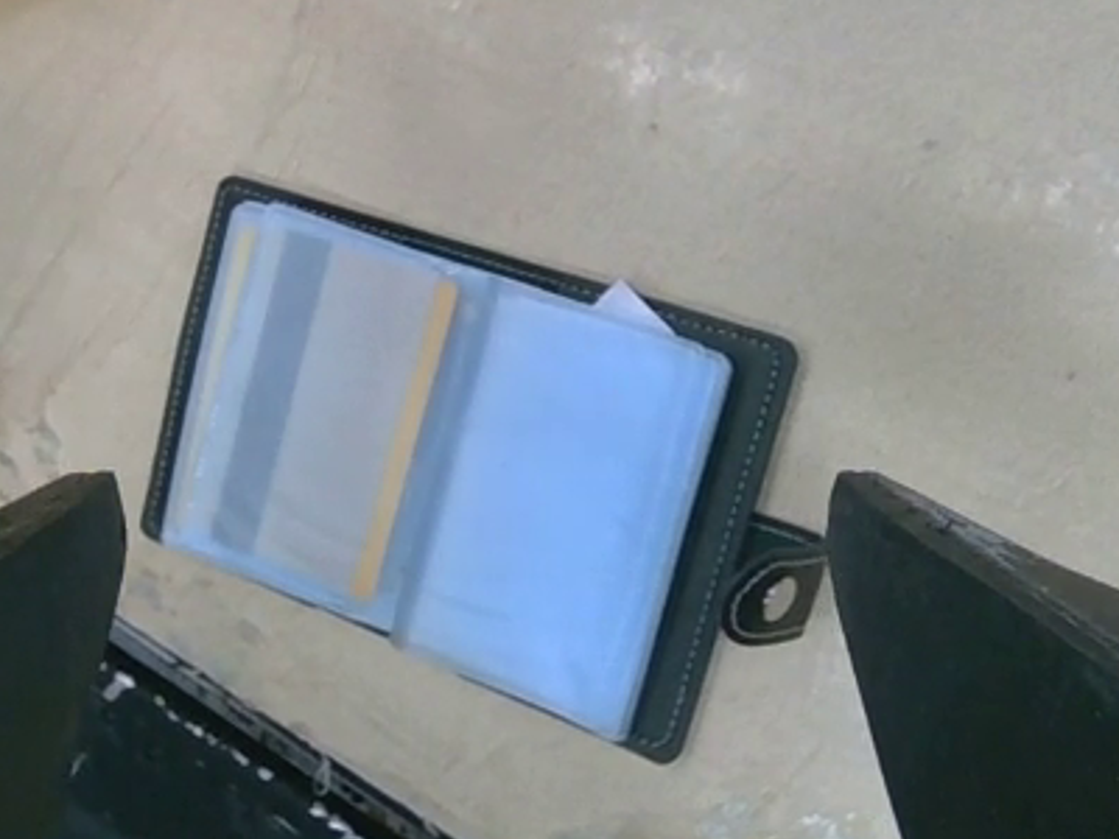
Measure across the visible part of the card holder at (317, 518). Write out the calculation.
Actual size: about 9.9 cm
Edges: (437, 659), (553, 273)
Size in pixels = sqrt((553 - 437)^2 + (659 - 273)^2) = 403 px
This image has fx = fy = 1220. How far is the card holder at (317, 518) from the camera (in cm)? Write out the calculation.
Depth = focal length * actual size / size in pixels = 1220 * 9.9 / 403 = 30.0 cm
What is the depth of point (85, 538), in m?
0.134
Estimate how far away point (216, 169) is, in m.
0.333
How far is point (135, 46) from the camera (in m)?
0.343
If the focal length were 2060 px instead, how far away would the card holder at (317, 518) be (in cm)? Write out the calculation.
Depth = focal length * actual size / size in pixels = 2060 * 9.9 / 403 = 50.6 cm
